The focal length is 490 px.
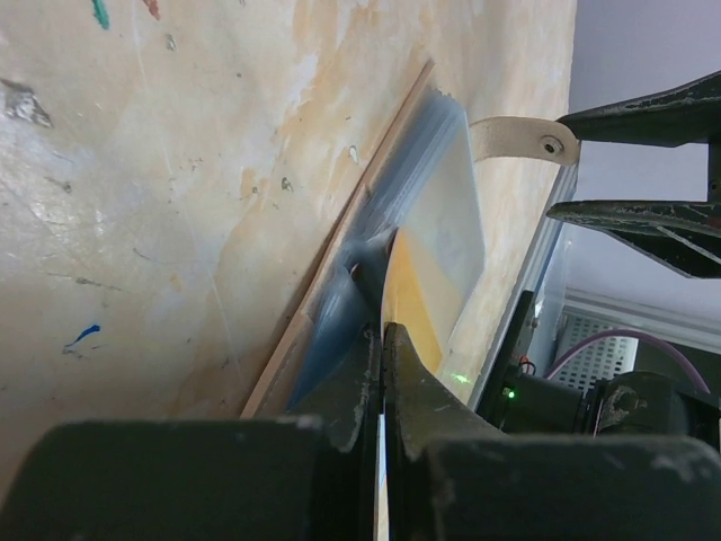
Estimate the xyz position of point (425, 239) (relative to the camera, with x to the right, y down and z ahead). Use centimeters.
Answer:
(2.2, -1.0, 16.4)

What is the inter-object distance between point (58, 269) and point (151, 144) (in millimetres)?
25

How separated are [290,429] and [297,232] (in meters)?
0.093

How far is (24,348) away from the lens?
73 mm

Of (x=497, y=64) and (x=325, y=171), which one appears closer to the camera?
(x=325, y=171)

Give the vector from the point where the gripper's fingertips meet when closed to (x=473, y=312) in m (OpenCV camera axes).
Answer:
(0.062, 0.006, 0.146)

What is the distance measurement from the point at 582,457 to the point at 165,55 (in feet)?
0.274

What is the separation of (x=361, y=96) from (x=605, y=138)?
0.118 metres

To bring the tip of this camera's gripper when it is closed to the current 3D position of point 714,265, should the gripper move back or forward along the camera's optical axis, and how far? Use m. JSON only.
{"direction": "forward", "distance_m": 0.046}

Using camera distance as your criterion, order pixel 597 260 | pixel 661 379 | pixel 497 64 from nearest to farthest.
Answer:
pixel 497 64, pixel 661 379, pixel 597 260

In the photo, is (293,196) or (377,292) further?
(377,292)

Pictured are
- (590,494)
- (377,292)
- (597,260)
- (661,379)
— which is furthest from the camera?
(597,260)

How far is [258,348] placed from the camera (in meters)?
0.120

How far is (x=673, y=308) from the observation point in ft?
2.194

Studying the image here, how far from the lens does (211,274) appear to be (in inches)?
3.99

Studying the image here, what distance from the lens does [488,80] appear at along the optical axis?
224mm

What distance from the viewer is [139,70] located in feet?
0.256

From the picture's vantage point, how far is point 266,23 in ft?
0.324

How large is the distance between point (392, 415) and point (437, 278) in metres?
0.108

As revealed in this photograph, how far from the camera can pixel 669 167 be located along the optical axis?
0.514 m

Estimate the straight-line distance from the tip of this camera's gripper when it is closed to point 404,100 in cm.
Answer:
7.5

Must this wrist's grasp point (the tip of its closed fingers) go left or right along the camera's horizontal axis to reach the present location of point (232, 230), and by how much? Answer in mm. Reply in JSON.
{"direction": "left", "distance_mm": 34}

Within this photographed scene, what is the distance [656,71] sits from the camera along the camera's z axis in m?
0.445

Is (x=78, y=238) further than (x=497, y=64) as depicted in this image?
No

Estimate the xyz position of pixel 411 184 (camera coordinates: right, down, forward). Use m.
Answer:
(0.016, -0.026, 0.146)

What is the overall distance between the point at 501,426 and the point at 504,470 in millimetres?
365

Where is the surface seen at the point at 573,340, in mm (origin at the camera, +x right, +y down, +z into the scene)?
(337, 111, 751)
